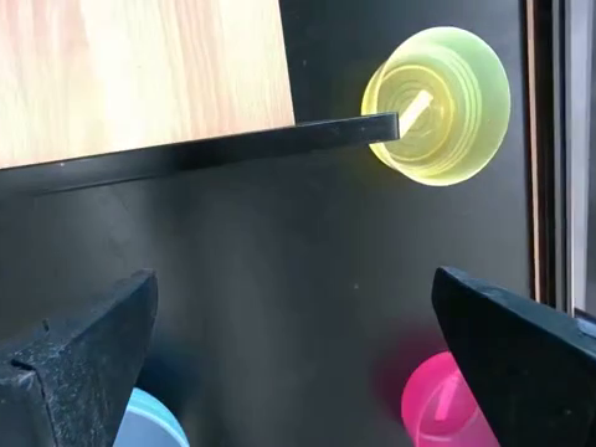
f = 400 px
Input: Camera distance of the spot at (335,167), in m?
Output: The spot at (335,167) sits about 0.341 m away.
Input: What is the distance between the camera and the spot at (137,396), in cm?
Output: It's roughly 27.5 cm from the lens.
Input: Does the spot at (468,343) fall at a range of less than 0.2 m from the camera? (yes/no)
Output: Yes.
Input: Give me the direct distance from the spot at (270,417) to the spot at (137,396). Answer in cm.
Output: The distance is about 12.9 cm.
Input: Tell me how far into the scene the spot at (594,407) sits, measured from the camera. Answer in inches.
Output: Maybe 2.6 in.
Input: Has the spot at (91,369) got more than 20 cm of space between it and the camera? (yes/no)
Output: No.
